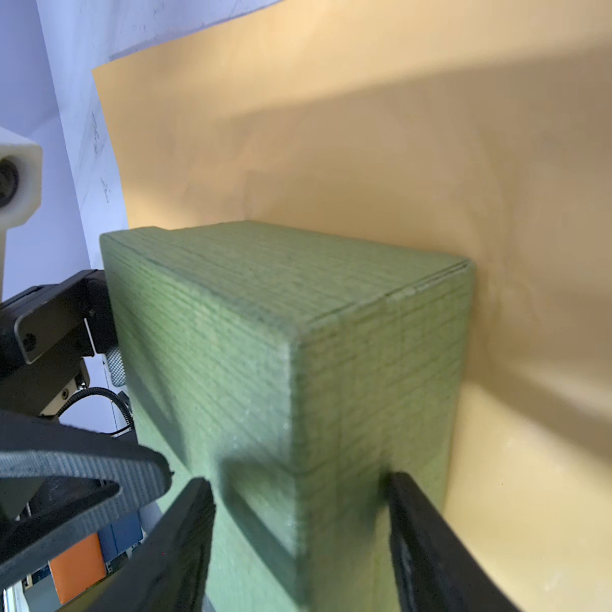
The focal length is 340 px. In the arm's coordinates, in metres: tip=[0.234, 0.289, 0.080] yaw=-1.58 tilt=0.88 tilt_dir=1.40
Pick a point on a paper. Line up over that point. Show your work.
Paper: pixel (564, 141)
Spot straight below the gripper: (296, 495)
Gap right in the picture ≈ 0.027 m
Gap up in the picture ≈ 0.086 m
Picture right, in the arm's axes = (cos(yaw), sin(yaw)) = (cos(-1.58), sin(-1.58)) = (-0.009, -1.000)
Picture up, in the arm's axes = (-sin(yaw), cos(yaw)) = (1.000, -0.009)
Move = gap right × picture right + gap up × picture up = 0.027 × (-0.009, -1.000) + 0.086 × (1.000, -0.009) = (0.086, -0.028) m
Goal = tip + move = (0.234, 0.289) + (0.086, -0.028) = (0.320, 0.261) m
Distance to move = √(0.086² + (-0.028)²) = 0.090 m
Lined up to begin with (within 0.02 m)? 0.090 ≥ 0.02, so no
